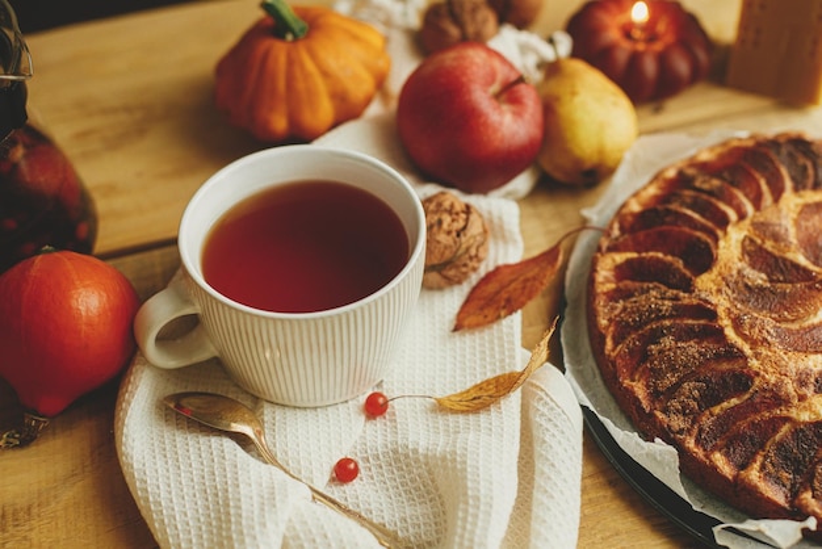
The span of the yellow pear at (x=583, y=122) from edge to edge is 6 cm.
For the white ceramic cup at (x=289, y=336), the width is 11 cm.
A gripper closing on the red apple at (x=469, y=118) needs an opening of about 7 cm.
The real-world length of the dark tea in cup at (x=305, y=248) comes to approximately 9 cm.
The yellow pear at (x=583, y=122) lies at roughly 64 cm from the camera.
